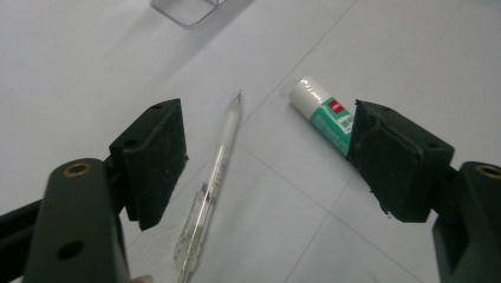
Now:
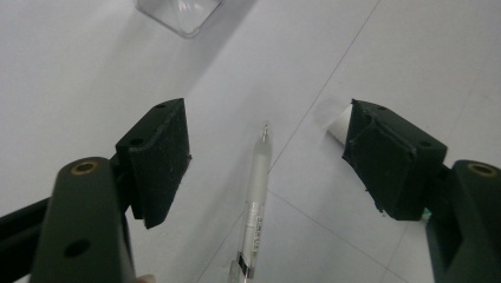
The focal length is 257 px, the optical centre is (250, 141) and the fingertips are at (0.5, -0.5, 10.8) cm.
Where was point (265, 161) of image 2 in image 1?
[236, 118]
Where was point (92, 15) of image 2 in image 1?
[114, 8]
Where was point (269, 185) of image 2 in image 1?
[238, 139]
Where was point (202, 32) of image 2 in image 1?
[200, 25]
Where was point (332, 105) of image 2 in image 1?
[295, 85]
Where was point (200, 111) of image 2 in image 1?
[188, 81]
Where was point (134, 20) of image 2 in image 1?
[146, 13]
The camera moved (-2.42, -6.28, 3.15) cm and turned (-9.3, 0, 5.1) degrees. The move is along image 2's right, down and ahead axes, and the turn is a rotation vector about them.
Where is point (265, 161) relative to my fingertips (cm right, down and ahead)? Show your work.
Match in image 1: (236, 118)
Lens distortion: small
Without the rotation = (236, 118) rotated by (9.3, 0, -5.1) degrees = (232, 76)
Shift in y = 76 - 161 = -85 px
Pixels from centre = 76 - 141 = -65 px
Depth = (focal length * move down - pixels from centre * move ahead) / shift = (257 * (-6.28) - (-65) * 3.15) / (-85) = (-1613.96 - (-204.75)) / (-85) = -1409.21 / (-85) = 16.6 cm
Right of the camera = (x - centre x) * depth / focal length = (265 - 250) * 16.6 / 257 = 1.0 cm
Down from the camera = (y - centre y) * depth / focal length = (161 - 141) * 16.6 / 257 = 1.3 cm
Offset = (right, down, depth) - fingertips = (1.0, 1.3, 16.6) - (0.5, -0.5, 10.8) = (0.5, 1.8, 5.8) cm
Between the fingers? no
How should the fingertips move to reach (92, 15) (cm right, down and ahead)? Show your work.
Match in image 1: (114, 8)
Lens distortion: small
Without the rotation = (114, 8) rotated by (9.3, 0, -5.1) degrees = (86, -36)
Shift in y = -36 - 15 = -51 px
Pixels from centre = -36 - 141 = -177 px
Depth = (focal length * move down - pixels from centre * move ahead) / shift = (257 * (-6.28) - (-177) * 3.15) / (-51) = (-1613.96 - (-557.55)) / (-51) = -1056.41 / (-51) = 20.7 cm
Right of the camera ≈ -12.9 cm
Down from the camera ≈ -10.2 cm
Offset = (right, down, depth) - fingertips = (-12.9, -10.2, 20.7) - (0.5, -0.5, 10.8) = (-13.4, -9.7, 9.9) cm
Between the fingers? no
